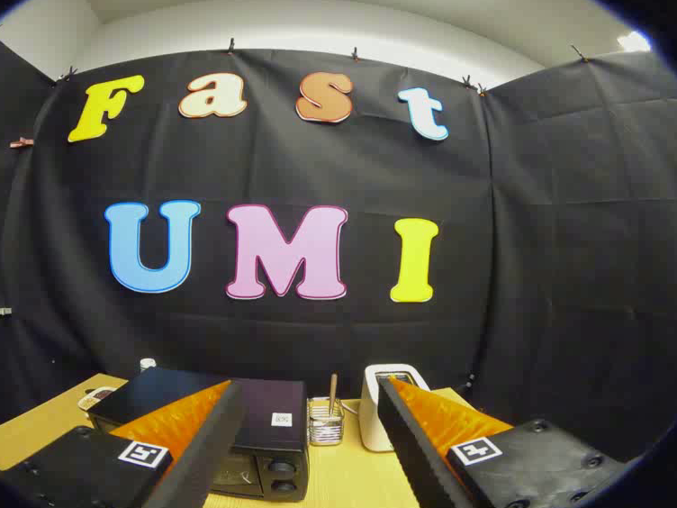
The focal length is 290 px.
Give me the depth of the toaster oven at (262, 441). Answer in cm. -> 28.1
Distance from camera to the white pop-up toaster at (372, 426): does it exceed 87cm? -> no
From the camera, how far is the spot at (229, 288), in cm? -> 79.6
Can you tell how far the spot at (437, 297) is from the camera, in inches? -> 36.5
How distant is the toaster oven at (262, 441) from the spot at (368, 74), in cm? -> 126.5
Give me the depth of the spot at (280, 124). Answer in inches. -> 33.5
